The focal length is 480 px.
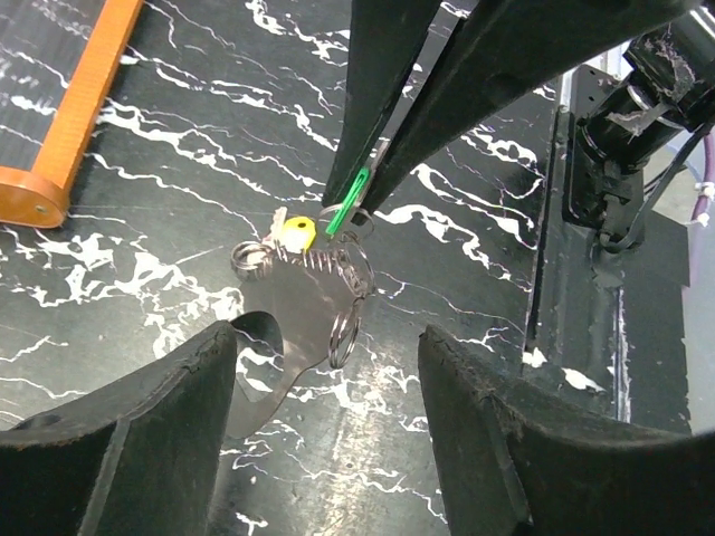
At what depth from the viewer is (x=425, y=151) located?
0.421 feet

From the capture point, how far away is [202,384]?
0.353 ft

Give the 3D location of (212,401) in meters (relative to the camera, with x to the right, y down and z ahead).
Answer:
(-0.035, 0.032, 0.115)

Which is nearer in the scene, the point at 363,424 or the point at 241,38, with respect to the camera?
the point at 363,424

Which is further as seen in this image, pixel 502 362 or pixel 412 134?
pixel 502 362

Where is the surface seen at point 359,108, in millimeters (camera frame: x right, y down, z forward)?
(0, -41, 124)

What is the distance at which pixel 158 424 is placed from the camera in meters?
0.080

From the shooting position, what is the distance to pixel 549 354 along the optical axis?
33.2 cm

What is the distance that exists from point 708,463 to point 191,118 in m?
0.350

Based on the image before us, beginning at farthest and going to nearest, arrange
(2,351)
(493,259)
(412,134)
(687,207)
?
1. (687,207)
2. (493,259)
3. (2,351)
4. (412,134)

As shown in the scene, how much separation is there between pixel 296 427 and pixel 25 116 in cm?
26.1

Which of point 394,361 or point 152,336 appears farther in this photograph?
point 394,361

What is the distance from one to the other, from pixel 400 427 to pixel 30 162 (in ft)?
0.901

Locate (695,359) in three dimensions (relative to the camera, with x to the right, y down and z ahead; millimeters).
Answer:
(248, 67, 364)

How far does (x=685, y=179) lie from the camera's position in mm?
461

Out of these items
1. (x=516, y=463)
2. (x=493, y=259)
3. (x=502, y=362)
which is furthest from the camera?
(x=493, y=259)

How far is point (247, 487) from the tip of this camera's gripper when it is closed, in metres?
0.138

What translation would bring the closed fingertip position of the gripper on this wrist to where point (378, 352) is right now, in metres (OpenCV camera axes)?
(0.022, 0.032, 0.146)

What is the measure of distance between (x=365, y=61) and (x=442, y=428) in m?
0.087

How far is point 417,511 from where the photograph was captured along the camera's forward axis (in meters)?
0.259

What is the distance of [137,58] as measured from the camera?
345mm

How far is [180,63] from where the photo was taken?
35.4 centimetres

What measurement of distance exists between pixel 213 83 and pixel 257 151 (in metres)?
0.069

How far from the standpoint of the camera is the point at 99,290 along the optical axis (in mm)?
263

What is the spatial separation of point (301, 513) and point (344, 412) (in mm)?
57

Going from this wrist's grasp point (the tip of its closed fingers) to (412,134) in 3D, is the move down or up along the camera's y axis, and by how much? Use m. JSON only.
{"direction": "up", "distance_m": 0.053}

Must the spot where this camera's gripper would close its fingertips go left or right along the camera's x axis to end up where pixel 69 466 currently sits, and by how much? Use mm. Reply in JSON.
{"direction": "left", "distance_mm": 23}
